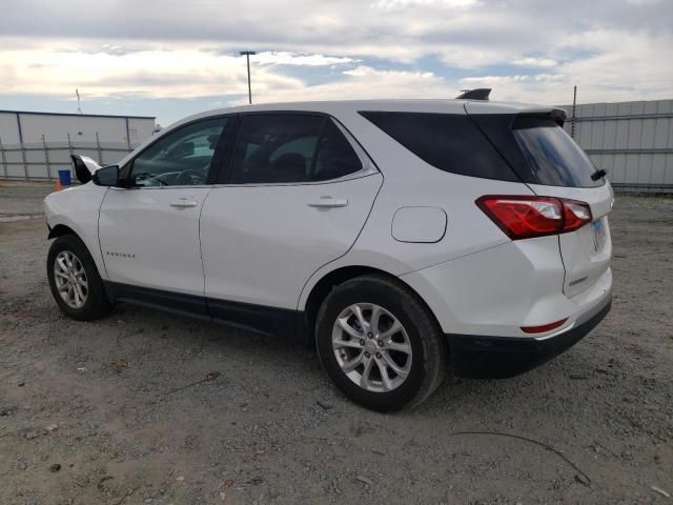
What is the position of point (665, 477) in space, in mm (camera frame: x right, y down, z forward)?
(1534, 1048, 2660)

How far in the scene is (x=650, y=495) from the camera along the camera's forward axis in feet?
8.33

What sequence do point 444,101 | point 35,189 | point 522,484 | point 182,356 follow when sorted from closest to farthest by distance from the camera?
point 522,484, point 444,101, point 182,356, point 35,189

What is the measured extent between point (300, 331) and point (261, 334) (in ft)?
1.09

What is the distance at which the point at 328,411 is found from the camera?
10.9ft

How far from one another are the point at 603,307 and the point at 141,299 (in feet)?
10.5

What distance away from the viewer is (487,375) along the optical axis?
2949 millimetres

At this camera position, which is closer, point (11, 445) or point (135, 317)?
point (11, 445)

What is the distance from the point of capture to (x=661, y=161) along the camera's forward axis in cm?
1507

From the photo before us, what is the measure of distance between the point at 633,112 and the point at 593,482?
1520cm

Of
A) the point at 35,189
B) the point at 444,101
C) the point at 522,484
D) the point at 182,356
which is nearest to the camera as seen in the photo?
the point at 522,484

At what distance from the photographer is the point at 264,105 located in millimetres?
3826

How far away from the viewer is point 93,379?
149 inches

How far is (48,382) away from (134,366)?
21.1 inches

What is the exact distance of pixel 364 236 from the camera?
10.1 ft

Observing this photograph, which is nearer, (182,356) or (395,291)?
(395,291)

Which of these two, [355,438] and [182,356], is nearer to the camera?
[355,438]

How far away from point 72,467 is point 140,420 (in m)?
0.51

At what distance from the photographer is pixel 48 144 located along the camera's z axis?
3100 centimetres

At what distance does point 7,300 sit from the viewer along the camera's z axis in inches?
221

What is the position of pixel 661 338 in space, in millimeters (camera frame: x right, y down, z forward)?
(2498, 658, 4375)

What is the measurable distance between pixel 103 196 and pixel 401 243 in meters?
2.71

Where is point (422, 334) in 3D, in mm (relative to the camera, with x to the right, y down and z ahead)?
(448, 426, 2982)
